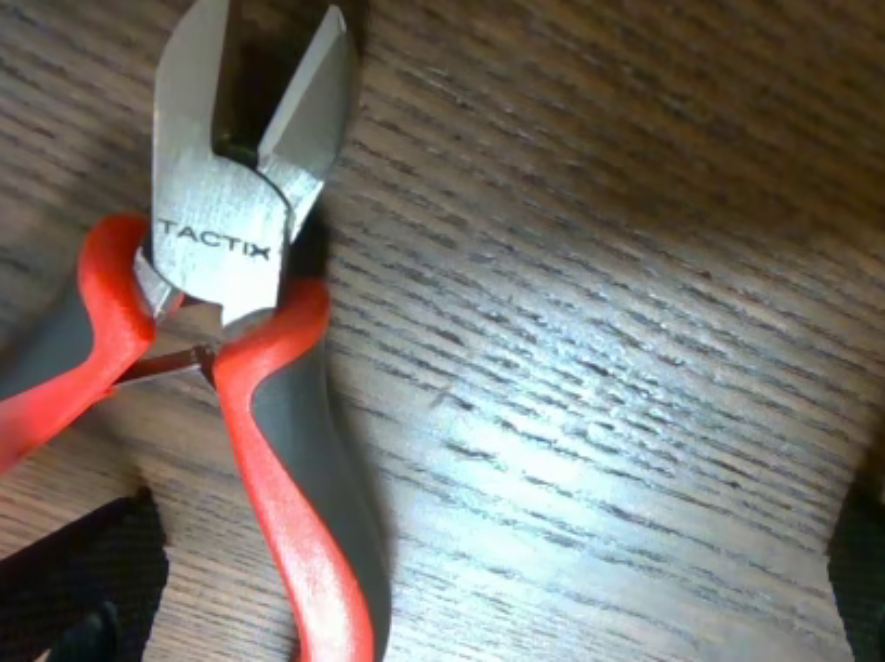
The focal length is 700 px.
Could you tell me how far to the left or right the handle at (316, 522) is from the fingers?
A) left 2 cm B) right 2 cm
A) left 2 cm

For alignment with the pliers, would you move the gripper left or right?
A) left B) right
A) left

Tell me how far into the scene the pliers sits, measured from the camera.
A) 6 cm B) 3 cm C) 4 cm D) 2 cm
A) 6 cm

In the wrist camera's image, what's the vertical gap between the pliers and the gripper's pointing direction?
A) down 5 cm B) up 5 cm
B) up 5 cm

